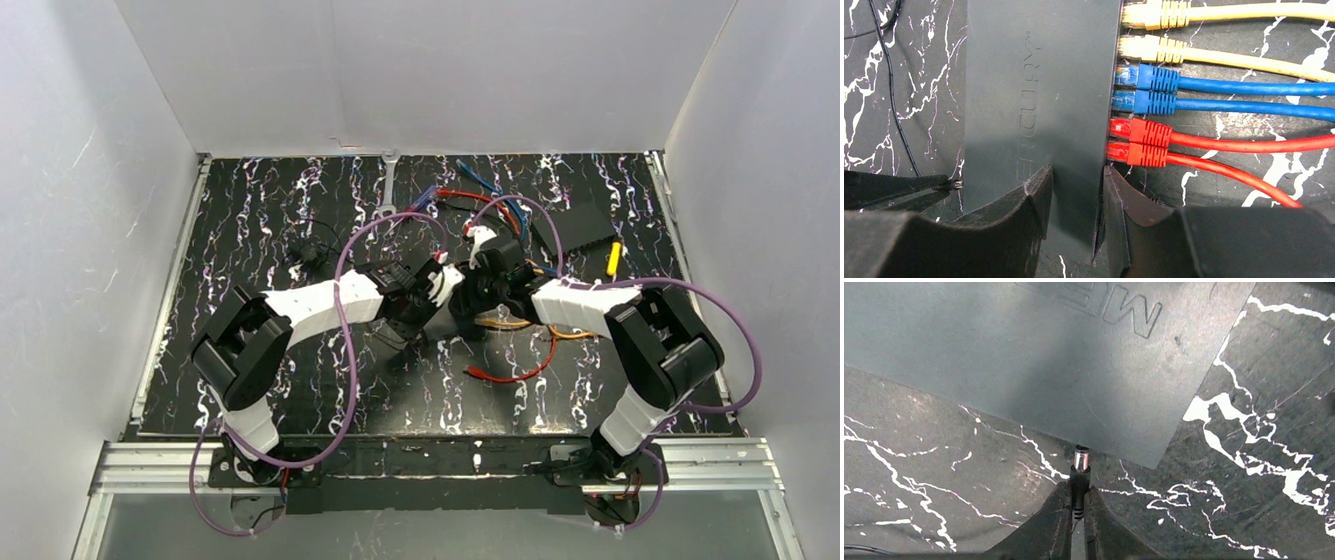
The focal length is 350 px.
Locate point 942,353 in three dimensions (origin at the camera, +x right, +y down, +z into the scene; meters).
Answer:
(-0.052, -0.024, 0.125)

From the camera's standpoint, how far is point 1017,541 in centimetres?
8.3

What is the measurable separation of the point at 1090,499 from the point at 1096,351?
5.0 centimetres

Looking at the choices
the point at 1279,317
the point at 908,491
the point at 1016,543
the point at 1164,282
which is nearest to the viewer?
the point at 1016,543

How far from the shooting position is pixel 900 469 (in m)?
0.159

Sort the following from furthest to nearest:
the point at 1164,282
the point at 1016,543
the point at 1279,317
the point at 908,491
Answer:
the point at 908,491 → the point at 1279,317 → the point at 1164,282 → the point at 1016,543

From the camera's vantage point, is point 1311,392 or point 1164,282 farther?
point 1311,392

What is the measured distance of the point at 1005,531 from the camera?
175 millimetres

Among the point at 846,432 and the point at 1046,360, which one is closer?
the point at 1046,360

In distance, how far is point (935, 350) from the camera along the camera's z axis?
0.411 feet

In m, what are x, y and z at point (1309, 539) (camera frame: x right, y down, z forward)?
(0.117, 0.063, 0.185)

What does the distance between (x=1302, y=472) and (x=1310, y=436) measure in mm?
19

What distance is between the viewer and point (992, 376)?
126 millimetres

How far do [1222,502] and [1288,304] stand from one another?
0.092m

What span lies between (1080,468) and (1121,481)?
0.109 feet

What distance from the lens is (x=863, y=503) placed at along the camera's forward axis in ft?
0.542

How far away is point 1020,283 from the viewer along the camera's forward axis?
114 mm

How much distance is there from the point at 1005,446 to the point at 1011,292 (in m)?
0.068

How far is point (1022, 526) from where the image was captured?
9.4 centimetres

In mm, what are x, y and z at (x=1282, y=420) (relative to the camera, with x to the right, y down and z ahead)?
(85, 0, 158)

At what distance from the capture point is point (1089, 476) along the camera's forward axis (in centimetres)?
14.4

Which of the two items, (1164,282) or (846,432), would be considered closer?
(1164,282)
